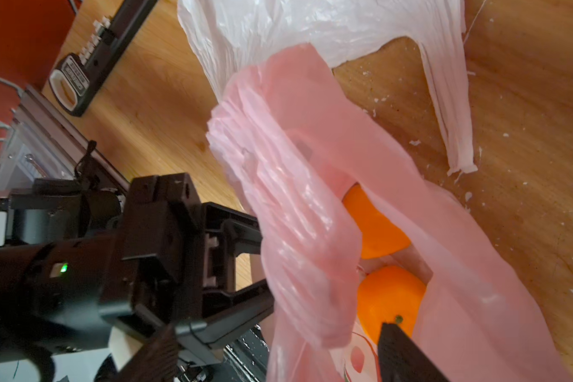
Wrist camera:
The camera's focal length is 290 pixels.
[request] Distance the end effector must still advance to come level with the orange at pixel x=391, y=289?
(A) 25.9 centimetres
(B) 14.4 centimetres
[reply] (B) 14.4 centimetres
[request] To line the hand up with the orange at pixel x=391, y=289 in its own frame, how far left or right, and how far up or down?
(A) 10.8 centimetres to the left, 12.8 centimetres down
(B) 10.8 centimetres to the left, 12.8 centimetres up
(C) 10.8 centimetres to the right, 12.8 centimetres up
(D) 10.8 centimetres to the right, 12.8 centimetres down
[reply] (D) 10.8 centimetres to the right, 12.8 centimetres down
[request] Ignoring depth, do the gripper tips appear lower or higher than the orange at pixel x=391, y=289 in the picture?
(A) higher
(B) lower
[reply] (B) lower
